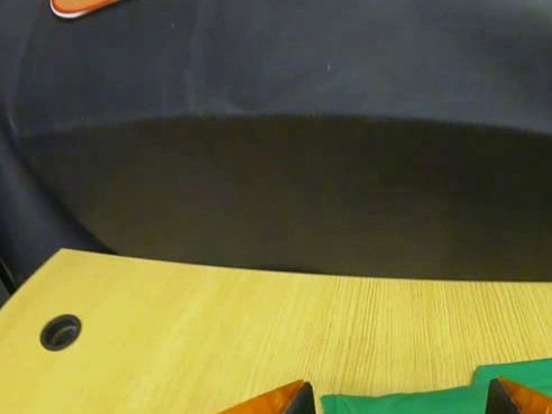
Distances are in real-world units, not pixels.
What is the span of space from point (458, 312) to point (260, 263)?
19.4 cm

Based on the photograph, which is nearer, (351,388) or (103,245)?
(351,388)

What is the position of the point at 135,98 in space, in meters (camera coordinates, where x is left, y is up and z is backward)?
(0.131, 0.106, -0.287)

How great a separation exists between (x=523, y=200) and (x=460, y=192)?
52 millimetres

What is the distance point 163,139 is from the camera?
303 mm

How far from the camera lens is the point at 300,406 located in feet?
0.378

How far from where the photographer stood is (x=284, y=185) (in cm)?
29.4

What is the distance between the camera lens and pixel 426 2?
0.172 meters

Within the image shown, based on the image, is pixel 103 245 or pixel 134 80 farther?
pixel 103 245

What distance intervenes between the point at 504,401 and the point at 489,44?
214 mm

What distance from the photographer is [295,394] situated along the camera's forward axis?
121 mm

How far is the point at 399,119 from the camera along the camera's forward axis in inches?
9.05

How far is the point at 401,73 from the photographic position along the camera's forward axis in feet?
0.694

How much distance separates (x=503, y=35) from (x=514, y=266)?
225 millimetres

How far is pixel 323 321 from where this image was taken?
10.59 inches

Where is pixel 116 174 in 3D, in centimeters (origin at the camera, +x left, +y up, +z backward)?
(16.7, 4.0, -34.1)

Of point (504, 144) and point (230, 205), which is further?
point (230, 205)

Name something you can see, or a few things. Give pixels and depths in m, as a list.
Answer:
- wooden worktop (367, 327): 0.254 m
